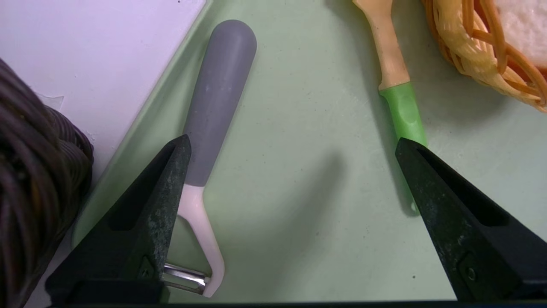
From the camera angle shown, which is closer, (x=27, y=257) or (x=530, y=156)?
(x=27, y=257)

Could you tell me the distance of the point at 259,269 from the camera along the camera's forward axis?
0.517 ft

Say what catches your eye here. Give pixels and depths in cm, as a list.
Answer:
- grey-handled peeler (216, 107): 13.7 cm

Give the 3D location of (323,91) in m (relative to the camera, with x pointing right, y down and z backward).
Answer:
(0.029, -0.037, -0.158)

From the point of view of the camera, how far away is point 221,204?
0.511 ft

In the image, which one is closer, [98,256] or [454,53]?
[98,256]

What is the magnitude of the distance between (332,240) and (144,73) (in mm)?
144

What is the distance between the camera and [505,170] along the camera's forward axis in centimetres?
16.6

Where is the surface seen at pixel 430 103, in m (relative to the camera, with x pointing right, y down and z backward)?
(0.094, -0.031, -0.162)

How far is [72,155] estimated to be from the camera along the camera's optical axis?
11.1cm

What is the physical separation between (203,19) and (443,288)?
20.8 centimetres

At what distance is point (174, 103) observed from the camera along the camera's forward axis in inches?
6.00

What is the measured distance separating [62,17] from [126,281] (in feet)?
0.533

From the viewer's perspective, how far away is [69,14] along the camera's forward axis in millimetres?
152

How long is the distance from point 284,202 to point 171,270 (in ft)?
0.243

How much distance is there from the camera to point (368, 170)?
0.527ft

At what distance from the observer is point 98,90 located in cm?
15.3

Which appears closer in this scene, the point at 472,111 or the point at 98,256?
the point at 98,256
